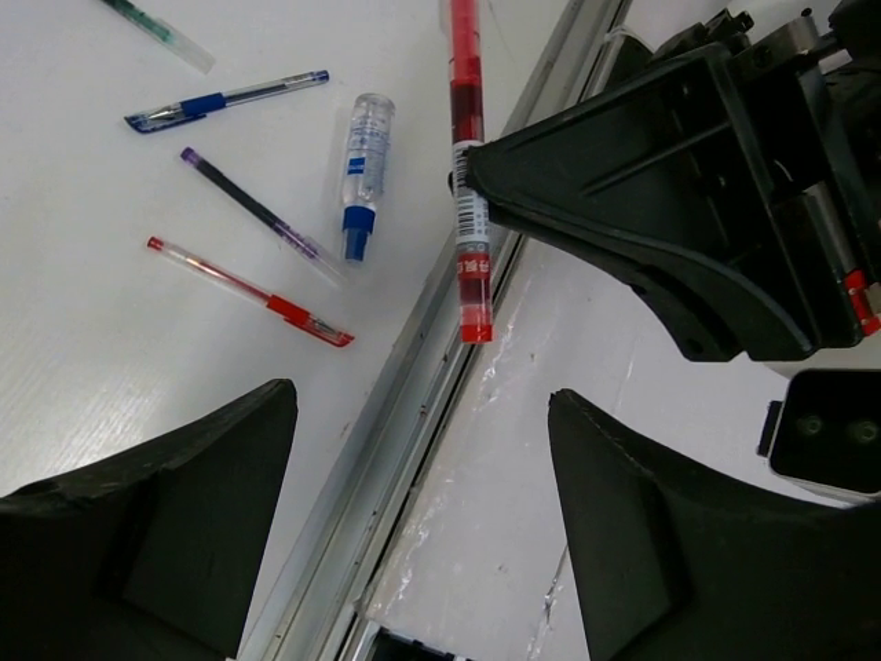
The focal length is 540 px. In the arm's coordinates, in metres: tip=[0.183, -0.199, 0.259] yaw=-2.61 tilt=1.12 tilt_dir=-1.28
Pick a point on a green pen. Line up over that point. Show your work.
Green pen: pixel (157, 28)
Spot straight below the gripper: (277, 417)
Offset right in the picture: about -0.099 m
Offset up in the picture: about 0.264 m
Picture right, in the arm's axes = (cos(yaw), sin(yaw)) = (cos(-2.61), sin(-2.61)) = (-0.862, -0.507)
Picture up, in the arm's axes = (-sin(yaw), cos(yaw)) = (0.507, -0.862)
Move = offset right * picture right + offset up * picture up = -0.099 * (-0.862, -0.507) + 0.264 * (0.507, -0.862) = (0.219, -0.177) m
Goal = tip + move = (0.183, -0.199) + (0.219, -0.177) = (0.402, -0.376) m
Distance to move = sqrt(0.219^2 + (-0.177)^2) = 0.282 m
Lined up before the move (within 0.02 m)? 0.282 >= 0.02, so no
